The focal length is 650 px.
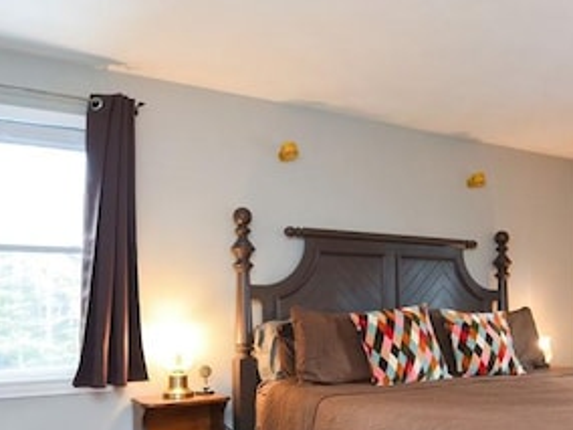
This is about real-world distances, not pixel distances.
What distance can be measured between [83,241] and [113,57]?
90cm

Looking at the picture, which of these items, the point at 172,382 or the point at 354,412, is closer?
the point at 354,412

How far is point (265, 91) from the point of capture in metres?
3.83

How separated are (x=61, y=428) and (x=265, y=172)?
1.74 meters

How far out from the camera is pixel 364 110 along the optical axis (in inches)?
160

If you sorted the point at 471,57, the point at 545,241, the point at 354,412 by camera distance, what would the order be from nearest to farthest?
the point at 354,412 → the point at 471,57 → the point at 545,241

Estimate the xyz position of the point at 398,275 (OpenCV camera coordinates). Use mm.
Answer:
(727, 393, 4137)

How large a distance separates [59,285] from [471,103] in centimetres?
246

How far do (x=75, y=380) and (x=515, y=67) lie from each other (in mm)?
2644

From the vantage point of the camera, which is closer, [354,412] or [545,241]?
[354,412]

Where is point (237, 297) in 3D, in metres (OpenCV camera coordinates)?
(-0.27, 0.47, 3.72)

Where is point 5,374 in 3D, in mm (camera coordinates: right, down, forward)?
(-1315, 772, 3257)

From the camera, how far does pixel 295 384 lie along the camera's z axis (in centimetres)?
316

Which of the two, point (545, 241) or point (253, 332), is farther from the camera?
point (545, 241)

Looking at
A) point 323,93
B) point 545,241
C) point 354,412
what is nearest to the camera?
point 354,412

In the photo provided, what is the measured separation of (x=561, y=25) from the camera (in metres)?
2.76

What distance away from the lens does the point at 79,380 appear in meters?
3.23

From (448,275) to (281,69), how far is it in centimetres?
181

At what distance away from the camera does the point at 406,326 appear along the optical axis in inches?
136

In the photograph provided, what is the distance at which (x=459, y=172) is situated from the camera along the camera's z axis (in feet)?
15.0

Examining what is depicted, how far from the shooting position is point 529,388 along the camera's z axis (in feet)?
9.53

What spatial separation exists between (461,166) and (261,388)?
2.22 m

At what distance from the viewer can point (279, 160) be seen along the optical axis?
13.0 feet
